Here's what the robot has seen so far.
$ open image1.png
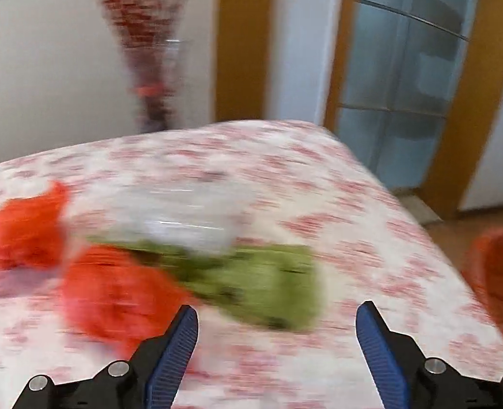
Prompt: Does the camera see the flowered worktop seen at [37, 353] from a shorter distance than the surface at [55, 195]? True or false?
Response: true

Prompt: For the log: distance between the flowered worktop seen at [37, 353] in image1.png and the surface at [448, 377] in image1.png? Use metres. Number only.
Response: 0.238

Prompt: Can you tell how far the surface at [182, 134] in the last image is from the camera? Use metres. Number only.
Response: 0.446

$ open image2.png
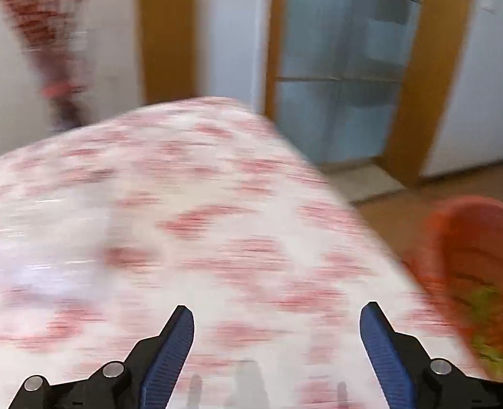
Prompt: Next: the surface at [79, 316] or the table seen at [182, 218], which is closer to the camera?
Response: surface at [79, 316]

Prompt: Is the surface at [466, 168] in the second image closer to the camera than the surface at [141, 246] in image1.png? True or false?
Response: false

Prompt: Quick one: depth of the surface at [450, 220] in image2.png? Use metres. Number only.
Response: 0.266

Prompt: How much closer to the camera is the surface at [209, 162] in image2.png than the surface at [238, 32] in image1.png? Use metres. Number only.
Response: 0.429

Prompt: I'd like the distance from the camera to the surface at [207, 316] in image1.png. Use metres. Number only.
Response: 0.197

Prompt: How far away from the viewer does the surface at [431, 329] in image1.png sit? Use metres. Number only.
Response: 0.185

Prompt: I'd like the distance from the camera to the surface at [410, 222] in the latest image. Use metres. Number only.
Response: 1.367

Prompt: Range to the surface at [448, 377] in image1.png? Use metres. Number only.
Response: 0.056

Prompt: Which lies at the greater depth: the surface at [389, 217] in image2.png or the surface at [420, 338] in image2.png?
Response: surface at [389, 217] in image2.png

